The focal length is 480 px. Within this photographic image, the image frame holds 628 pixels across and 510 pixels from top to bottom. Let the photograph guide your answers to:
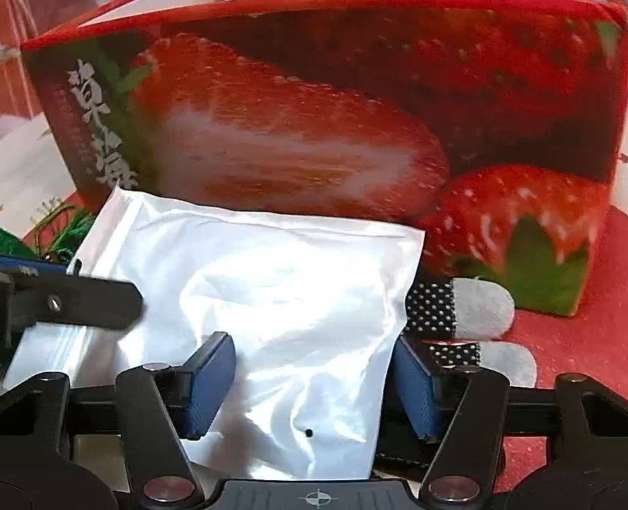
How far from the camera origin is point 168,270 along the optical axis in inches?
6.44

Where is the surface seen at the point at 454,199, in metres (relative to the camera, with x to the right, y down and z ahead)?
(0.051, -0.020, 0.171)

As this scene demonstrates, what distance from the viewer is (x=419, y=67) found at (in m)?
0.143

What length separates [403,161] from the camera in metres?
0.171

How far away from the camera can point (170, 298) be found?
6.26 inches

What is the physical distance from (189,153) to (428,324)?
13.2 centimetres

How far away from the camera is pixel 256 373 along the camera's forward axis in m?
0.143

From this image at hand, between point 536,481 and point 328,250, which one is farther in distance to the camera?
point 328,250

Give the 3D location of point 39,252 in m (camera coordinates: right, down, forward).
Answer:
(-0.184, 0.000, 0.288)

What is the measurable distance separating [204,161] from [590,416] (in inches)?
7.53

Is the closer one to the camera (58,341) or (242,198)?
(58,341)

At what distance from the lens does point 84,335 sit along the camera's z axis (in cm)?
14.8

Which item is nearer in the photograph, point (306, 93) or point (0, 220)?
point (306, 93)

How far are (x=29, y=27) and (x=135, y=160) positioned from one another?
0.416 m

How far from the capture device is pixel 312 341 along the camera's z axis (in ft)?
0.477

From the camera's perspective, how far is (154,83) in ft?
0.657

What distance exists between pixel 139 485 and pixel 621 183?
28.6 centimetres

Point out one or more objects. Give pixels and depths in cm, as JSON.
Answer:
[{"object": "black dotted glove", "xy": [465, 318], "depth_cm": 18.2}, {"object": "pouch", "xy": [271, 299], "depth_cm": 15.2}, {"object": "box", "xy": [368, 104], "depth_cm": 16.1}]
